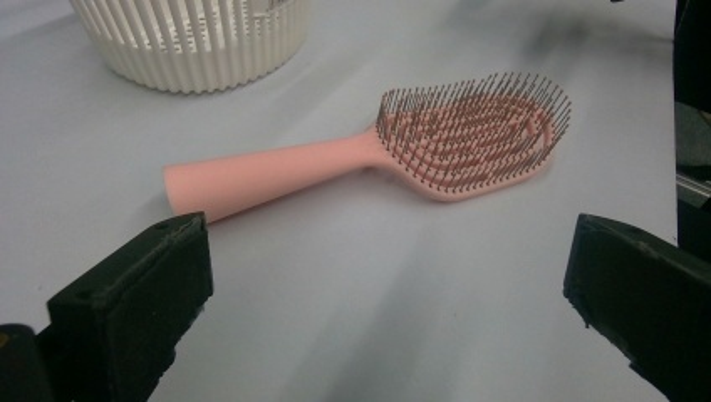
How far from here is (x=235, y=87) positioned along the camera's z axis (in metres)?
0.243

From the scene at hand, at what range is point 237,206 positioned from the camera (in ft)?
0.559

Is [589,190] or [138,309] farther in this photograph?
[589,190]

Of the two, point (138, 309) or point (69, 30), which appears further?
point (69, 30)

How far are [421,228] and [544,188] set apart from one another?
0.088 m

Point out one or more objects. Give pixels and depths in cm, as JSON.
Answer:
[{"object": "hairbrush", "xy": [394, 154], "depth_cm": 20.0}, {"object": "basket", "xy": [192, 42], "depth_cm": 19.9}]

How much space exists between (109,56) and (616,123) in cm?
34.8

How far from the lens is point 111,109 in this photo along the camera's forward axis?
0.217 metres

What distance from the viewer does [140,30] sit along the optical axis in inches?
7.50

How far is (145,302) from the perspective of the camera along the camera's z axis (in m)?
0.063

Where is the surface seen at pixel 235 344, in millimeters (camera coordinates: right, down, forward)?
(-49, 59, 149)

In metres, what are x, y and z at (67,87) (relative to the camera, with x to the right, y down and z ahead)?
(-0.178, -0.070, 0.223)

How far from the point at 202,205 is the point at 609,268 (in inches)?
5.88

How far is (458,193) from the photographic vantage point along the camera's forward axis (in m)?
0.202

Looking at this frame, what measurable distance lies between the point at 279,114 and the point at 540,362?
196mm

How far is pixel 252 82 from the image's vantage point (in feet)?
0.814

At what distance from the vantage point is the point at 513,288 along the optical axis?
0.585 ft
